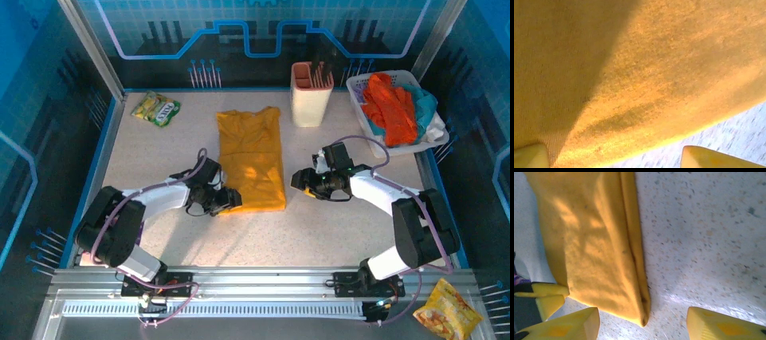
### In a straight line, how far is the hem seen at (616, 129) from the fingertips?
1.1 centimetres

